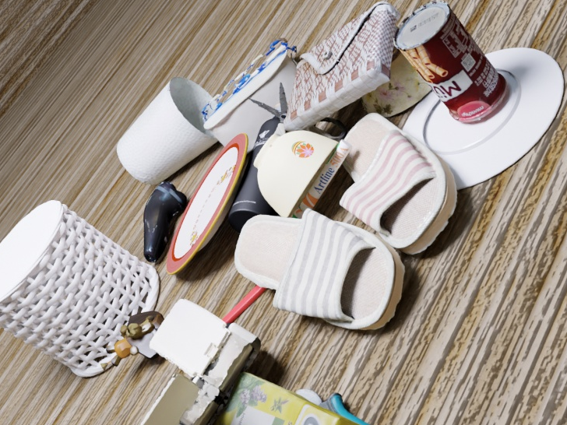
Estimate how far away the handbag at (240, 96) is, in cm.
117.4
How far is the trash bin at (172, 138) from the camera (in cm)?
125.0
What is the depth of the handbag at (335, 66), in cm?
93.0
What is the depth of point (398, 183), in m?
0.787
